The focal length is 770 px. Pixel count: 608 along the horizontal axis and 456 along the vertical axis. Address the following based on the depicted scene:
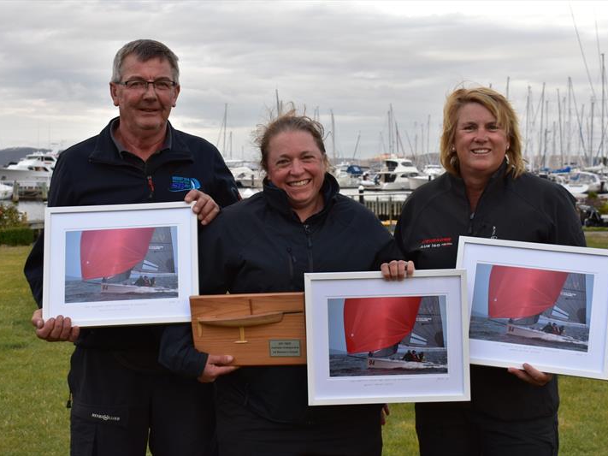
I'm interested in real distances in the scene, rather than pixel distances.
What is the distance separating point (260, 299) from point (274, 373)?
39 cm

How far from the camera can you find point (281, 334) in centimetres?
368

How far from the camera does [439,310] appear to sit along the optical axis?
3662 millimetres

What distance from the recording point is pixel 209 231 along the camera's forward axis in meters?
3.87

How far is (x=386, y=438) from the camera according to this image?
23.6 feet

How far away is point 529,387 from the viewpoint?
12.5 feet

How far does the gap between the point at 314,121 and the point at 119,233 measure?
1.15 m

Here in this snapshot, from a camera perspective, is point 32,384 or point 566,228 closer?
point 566,228

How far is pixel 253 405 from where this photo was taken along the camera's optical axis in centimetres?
368

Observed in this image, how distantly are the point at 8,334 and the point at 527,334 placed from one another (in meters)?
9.38

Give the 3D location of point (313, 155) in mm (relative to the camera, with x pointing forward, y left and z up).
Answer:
(3767, -46, 356)

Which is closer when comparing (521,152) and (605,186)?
(521,152)

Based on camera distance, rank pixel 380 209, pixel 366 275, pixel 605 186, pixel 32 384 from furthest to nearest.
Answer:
pixel 605 186
pixel 380 209
pixel 32 384
pixel 366 275

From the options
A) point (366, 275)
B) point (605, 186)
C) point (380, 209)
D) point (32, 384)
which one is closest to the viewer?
point (366, 275)

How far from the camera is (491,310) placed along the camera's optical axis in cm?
377

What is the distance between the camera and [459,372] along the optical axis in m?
3.68

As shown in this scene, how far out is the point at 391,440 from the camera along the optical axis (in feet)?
23.3

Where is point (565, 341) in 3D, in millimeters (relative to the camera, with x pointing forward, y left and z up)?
(3745, -1277, -555)

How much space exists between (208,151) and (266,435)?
5.47 feet

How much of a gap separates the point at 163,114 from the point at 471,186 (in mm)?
1673

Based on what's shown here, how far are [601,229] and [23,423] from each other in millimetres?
24138

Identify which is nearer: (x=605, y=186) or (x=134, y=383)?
(x=134, y=383)

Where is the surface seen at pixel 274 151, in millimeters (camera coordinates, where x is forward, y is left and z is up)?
(3797, 148, 376)
